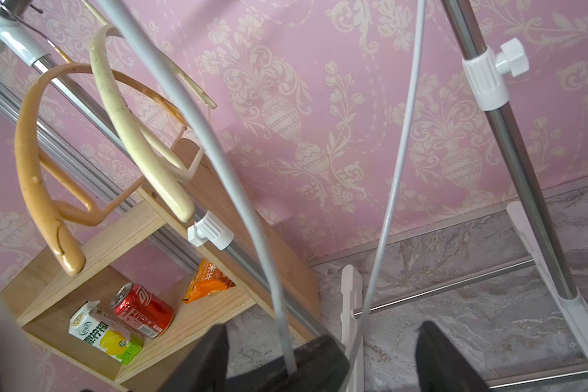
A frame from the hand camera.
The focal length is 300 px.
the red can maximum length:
12.0 cm
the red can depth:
62.4 cm
